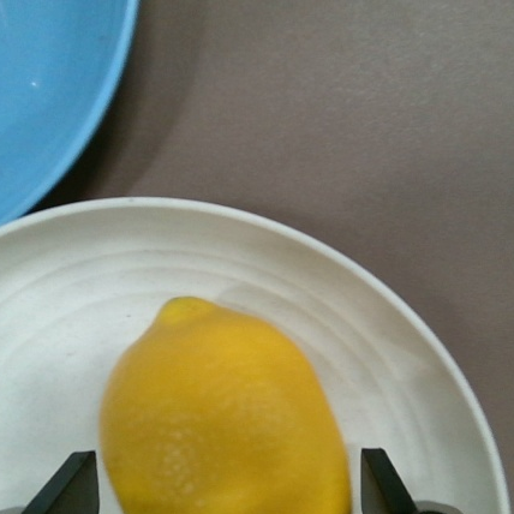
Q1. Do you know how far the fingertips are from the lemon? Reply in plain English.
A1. Distance from the fingertips to the lemon: 4.6 cm.

